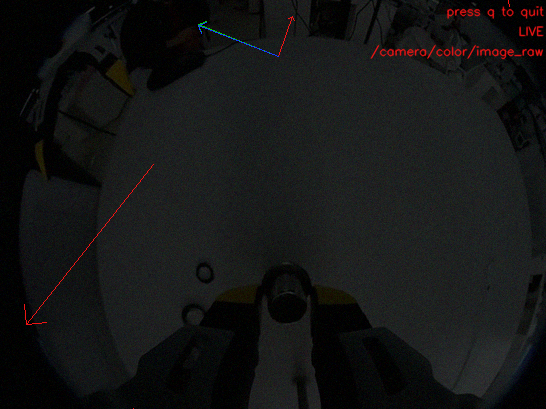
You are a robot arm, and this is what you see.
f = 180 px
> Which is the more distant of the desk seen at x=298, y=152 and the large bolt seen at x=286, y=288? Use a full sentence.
Of the pair the desk seen at x=298, y=152 and the large bolt seen at x=286, y=288, the one farther out is the desk.
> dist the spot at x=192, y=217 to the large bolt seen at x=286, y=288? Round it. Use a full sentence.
distance from the spot at x=192, y=217 to the large bolt seen at x=286, y=288 is roughly 12 cm
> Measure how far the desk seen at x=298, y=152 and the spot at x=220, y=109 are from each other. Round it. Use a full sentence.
Between the desk seen at x=298, y=152 and the spot at x=220, y=109, the distance is 11 cm.
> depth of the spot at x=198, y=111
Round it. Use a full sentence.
Relative to the camera, the spot at x=198, y=111 sits at a depth of 18 cm.
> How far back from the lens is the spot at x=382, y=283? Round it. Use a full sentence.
The spot at x=382, y=283 lies at roughly 14 cm from the camera.
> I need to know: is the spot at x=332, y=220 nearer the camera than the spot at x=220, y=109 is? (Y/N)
Y
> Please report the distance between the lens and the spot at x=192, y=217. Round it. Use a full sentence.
The spot at x=192, y=217 sits 16 cm from the camera.
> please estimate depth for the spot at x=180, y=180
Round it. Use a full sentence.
The camera sees the spot at x=180, y=180 at a depth of 16 cm.
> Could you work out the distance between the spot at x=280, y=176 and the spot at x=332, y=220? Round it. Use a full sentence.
A straight line from the spot at x=280, y=176 to the spot at x=332, y=220 would be 6 cm long.
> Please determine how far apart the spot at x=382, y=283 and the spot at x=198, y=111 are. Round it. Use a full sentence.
In the real scene, the spot at x=382, y=283 and the spot at x=198, y=111 are separated by 27 cm, point to point.
